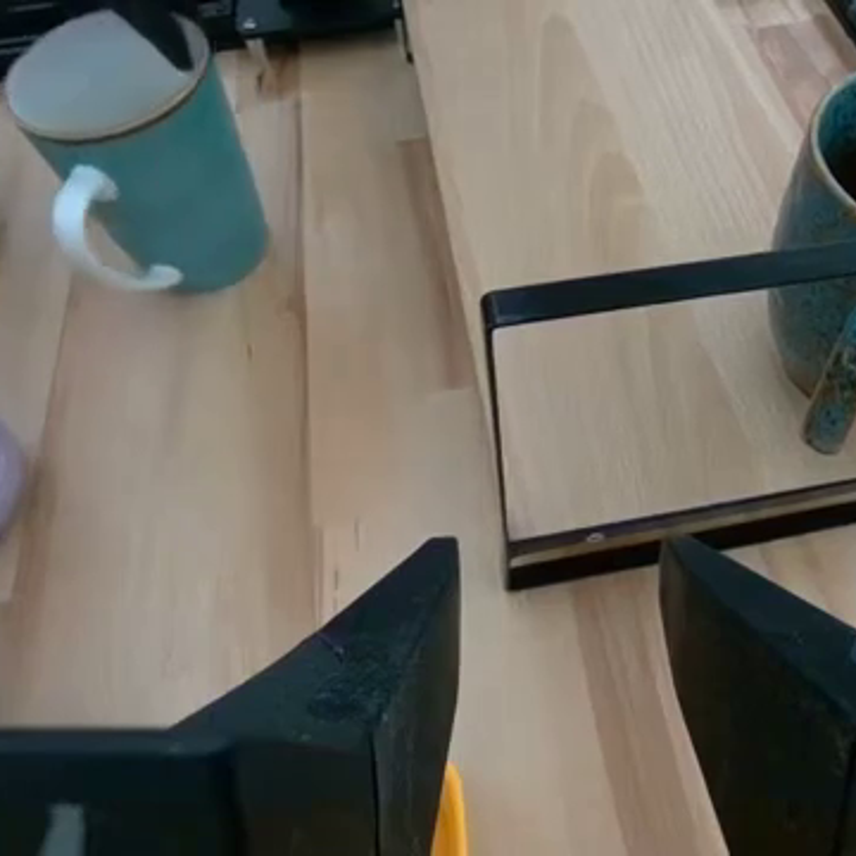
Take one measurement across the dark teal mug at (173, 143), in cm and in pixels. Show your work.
Physical span ≈ 8.4 cm
Edge pixels: (66, 181), (234, 123)
Span in pixels = √((234 - 66)² + (181 - 123)²) = 178 px
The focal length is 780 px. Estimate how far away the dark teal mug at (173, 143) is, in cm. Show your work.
Depth = focal length × physical span / span in pixels = 780 × 8.4 / 178 = 36.8 cm
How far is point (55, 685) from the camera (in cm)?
32.8
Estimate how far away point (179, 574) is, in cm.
35.3
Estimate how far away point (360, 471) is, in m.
0.377
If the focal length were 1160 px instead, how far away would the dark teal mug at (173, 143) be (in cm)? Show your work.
Depth = focal length × physical span / span in pixels = 1160 × 8.4 / 178 = 54.7 cm
